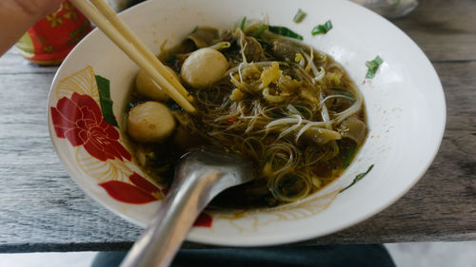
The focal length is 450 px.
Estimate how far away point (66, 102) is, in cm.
18.8
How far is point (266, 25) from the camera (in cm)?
26.7
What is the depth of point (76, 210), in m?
0.20
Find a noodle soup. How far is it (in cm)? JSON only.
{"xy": [251, 113], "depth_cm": 23.2}
